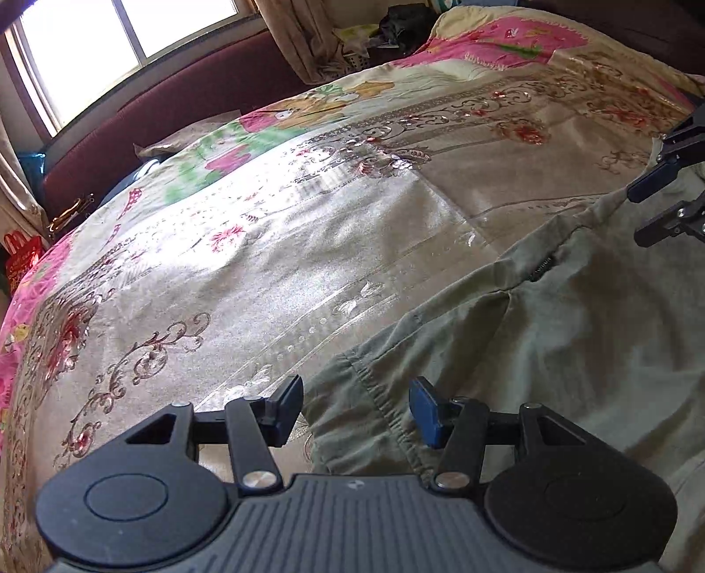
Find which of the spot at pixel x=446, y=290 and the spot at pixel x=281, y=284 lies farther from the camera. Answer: The spot at pixel x=281, y=284 is further.
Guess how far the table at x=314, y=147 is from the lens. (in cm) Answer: I don't see any table in this image.
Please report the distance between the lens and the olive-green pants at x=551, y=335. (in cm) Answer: Somewhere near 16.8 cm.
